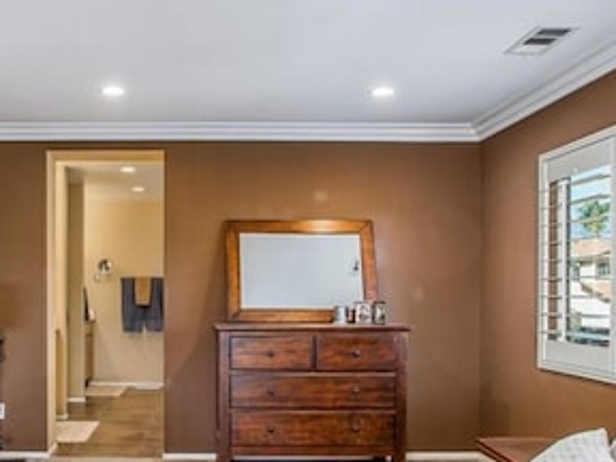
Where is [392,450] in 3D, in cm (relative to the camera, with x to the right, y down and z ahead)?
(54, 143, 418)

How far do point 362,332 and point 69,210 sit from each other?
388cm

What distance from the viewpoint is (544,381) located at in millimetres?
4096

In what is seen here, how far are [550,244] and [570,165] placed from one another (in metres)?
0.48

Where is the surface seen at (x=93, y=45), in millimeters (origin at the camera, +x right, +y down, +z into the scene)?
(-1083, -915, 3237)

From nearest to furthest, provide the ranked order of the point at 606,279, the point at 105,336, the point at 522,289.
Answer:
the point at 606,279 → the point at 522,289 → the point at 105,336

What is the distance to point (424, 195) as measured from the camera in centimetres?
505

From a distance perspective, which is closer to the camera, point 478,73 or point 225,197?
point 478,73

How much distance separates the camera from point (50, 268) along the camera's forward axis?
15.3ft

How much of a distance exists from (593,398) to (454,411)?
1.45 m

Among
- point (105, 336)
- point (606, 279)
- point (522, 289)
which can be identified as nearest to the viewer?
point (606, 279)

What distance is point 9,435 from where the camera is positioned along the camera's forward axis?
443 centimetres

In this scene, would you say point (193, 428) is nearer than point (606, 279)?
No

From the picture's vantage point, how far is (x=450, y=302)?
5.00 m

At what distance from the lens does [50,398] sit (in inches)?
179

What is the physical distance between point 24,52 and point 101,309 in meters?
5.68

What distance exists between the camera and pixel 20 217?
4612mm

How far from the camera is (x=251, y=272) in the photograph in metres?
4.72

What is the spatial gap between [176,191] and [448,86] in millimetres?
1977

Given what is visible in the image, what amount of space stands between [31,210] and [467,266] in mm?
3283

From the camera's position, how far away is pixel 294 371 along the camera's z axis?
13.7 ft

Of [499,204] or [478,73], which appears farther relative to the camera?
[499,204]

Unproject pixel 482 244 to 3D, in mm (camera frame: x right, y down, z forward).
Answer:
(1266, 127, 5054)
